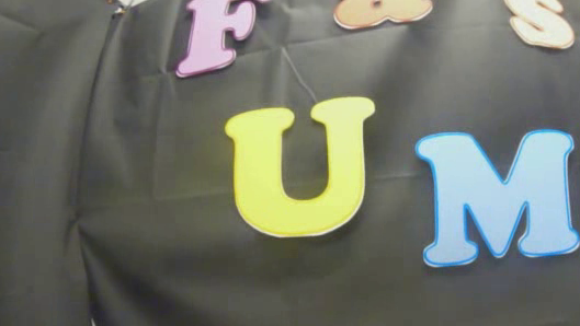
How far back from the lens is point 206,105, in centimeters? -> 92 cm
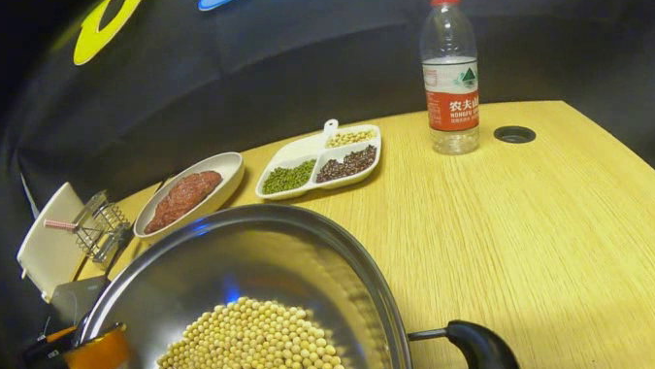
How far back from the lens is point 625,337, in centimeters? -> 10 cm
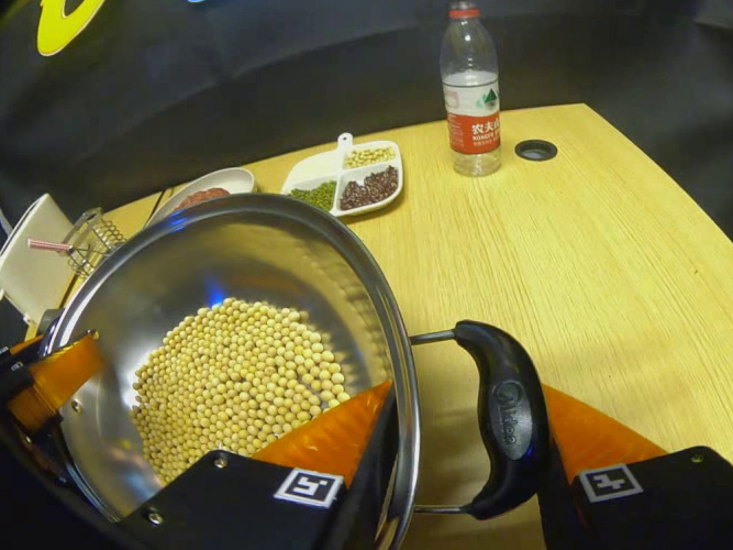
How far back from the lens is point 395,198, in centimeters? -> 40 cm
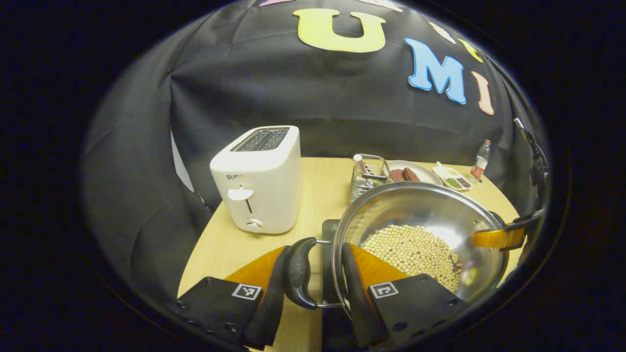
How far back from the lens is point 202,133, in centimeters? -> 50 cm
